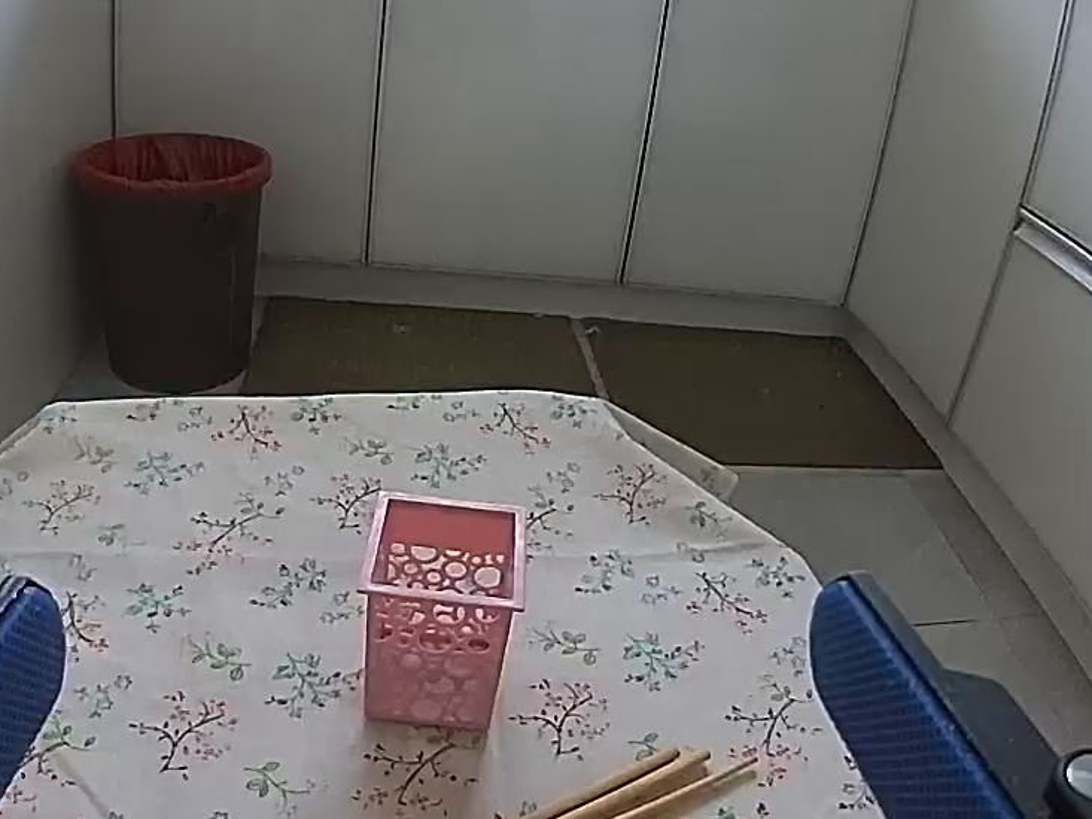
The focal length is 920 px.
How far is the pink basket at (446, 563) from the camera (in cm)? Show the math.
True size ≈ 12.5 cm
Edge pixels: (429, 724), (452, 500)
Size in pixels = √((452 - 429)² + (724 - 500)²) = 225 px
Distance = focal length × true size / size in pixels = 920 × 12.5 / 225 = 51.1 cm
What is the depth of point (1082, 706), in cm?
81.0
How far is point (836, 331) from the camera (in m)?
1.531
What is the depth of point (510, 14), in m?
1.255
